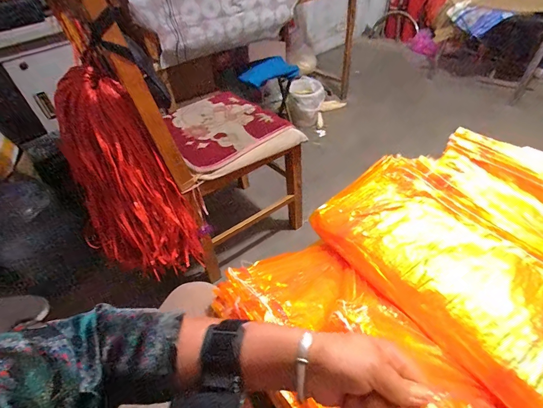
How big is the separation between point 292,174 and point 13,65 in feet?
3.42

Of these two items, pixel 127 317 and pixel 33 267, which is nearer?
pixel 127 317

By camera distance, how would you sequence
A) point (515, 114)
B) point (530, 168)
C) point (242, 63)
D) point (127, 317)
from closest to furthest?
1. point (127, 317)
2. point (530, 168)
3. point (242, 63)
4. point (515, 114)

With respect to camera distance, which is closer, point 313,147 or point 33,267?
point 33,267

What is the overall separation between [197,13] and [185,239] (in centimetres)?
84.1

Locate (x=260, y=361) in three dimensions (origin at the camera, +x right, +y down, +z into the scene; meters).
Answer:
(-0.009, 0.135, 0.269)

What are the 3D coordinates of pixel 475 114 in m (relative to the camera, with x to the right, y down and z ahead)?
(1.203, -0.526, 1.852)

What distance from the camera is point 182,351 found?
0.28m

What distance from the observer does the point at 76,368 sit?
0.857ft

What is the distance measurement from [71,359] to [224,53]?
1.34 m

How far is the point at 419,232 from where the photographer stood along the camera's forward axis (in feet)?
1.84

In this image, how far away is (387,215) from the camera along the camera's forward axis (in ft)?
1.97

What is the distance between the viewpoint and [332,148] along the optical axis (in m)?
1.65

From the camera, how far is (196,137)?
35.99 inches

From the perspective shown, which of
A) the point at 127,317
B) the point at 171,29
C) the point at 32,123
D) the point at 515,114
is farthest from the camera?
the point at 515,114

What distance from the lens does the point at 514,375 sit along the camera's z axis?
41.5cm

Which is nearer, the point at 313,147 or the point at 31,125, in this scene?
the point at 31,125

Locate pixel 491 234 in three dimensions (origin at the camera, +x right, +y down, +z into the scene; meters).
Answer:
(0.373, 0.051, 0.532)

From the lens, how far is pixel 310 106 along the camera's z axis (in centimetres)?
162.0

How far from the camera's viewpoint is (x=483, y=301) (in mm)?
468

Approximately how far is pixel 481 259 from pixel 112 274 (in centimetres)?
86.9

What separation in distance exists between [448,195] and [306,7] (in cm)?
205.2

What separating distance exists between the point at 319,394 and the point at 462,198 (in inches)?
18.69
